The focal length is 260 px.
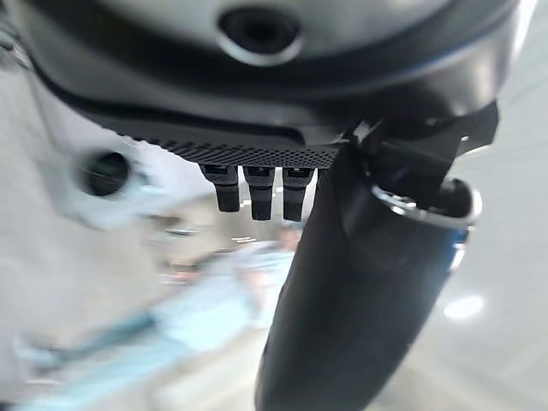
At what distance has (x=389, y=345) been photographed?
81mm

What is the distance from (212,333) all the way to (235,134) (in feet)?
4.33

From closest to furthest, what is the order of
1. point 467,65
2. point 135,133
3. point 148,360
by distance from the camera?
point 467,65 < point 135,133 < point 148,360

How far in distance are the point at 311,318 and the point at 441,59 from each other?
2.85 inches

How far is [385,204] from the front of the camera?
0.208ft

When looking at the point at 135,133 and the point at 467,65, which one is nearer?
the point at 467,65

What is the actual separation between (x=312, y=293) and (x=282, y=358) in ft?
0.08

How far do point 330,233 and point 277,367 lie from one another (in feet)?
0.17

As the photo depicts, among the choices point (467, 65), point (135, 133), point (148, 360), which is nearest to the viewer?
point (467, 65)

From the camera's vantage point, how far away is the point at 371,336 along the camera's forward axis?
0.08 metres

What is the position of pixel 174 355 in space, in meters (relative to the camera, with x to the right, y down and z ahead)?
(-0.512, 0.639, 1.185)

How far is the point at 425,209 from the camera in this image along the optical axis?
66 mm

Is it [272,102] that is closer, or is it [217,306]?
[272,102]

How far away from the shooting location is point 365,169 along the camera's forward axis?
0.07 m

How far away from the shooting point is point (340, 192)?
70mm

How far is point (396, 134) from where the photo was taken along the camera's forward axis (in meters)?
0.06

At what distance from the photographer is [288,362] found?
85 millimetres

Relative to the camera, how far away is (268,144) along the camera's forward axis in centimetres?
7.7

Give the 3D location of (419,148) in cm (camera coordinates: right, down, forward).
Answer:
(3.3, -1.6, 6.4)

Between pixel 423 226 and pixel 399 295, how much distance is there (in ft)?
0.07

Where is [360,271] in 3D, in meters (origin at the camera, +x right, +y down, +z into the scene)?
(0.021, 0.015, 0.073)

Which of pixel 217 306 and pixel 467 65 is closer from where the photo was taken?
pixel 467 65

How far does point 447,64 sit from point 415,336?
0.233 ft
